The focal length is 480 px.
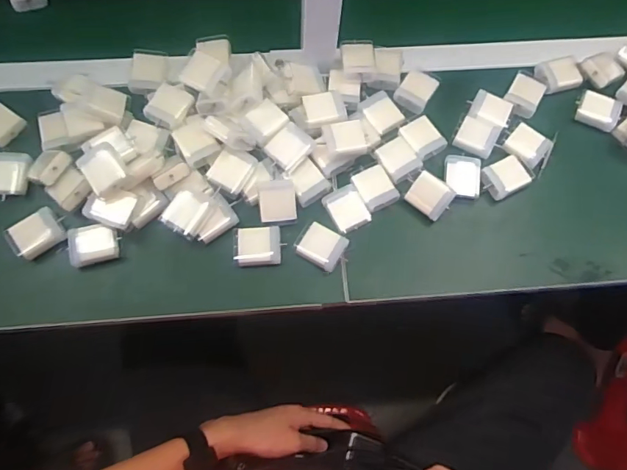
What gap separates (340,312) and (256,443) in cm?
56.8

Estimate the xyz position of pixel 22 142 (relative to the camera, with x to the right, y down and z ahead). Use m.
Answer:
(-0.359, -0.114, 0.603)

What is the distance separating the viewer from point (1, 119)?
1.926 ft

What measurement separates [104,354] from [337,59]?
1035 millimetres

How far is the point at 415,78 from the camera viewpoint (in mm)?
616

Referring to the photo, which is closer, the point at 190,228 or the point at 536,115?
the point at 190,228

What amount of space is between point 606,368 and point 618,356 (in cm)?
4.0

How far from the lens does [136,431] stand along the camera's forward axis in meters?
0.88

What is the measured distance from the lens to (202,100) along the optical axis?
575 millimetres

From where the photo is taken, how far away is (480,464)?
2.157 feet

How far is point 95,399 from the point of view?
1295 millimetres

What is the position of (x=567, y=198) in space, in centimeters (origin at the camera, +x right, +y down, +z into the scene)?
(30.9, -4.5, 58.1)

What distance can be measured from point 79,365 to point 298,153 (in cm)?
98.2

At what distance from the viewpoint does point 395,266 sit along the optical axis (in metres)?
0.56

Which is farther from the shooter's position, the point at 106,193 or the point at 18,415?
the point at 18,415

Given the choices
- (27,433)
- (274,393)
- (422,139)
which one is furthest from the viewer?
(27,433)

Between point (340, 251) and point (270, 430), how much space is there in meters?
0.24

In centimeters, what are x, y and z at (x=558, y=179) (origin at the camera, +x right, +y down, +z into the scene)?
(30.0, -6.8, 58.6)

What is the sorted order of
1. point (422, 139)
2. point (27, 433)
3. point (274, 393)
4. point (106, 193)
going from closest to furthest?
point (106, 193), point (422, 139), point (274, 393), point (27, 433)

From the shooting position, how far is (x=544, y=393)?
25.95 inches

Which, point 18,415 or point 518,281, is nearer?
point 518,281

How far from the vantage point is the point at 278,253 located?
0.54m

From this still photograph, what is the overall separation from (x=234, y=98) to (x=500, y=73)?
342 millimetres
